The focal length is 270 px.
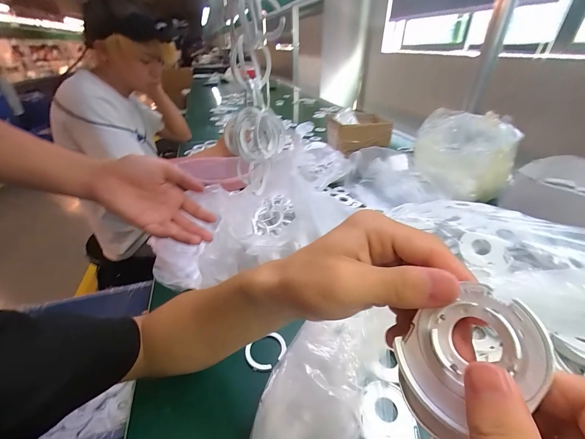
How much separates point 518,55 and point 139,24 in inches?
55.57

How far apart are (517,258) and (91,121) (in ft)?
2.872

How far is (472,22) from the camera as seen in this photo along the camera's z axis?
142.8 cm

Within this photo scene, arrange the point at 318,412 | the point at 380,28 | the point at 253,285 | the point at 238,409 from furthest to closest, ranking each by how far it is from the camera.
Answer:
the point at 380,28 > the point at 238,409 > the point at 318,412 > the point at 253,285

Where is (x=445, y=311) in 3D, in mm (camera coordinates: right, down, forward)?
(75, 45, 134)

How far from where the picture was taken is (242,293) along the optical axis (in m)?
0.200

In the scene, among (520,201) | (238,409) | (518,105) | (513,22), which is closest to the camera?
(238,409)

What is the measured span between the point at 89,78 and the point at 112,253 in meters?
0.558

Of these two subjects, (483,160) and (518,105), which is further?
(518,105)

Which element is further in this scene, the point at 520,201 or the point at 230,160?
the point at 230,160

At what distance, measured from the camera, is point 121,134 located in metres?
0.675

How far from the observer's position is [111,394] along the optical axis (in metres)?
0.659

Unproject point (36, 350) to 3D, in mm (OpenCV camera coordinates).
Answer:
(-205, 105, 219)

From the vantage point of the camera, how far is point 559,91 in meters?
1.283

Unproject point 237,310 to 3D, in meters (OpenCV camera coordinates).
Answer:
(-0.041, 0.068, 0.205)

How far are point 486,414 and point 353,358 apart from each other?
182mm

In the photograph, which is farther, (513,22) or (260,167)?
(513,22)

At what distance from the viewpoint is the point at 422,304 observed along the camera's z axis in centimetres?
13.4

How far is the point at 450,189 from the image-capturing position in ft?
2.078

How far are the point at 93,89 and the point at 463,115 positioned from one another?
85.0cm

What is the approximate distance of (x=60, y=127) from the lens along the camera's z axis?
69.1 cm

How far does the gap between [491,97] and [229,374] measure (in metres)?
1.647

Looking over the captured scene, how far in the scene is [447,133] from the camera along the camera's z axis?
0.623 m
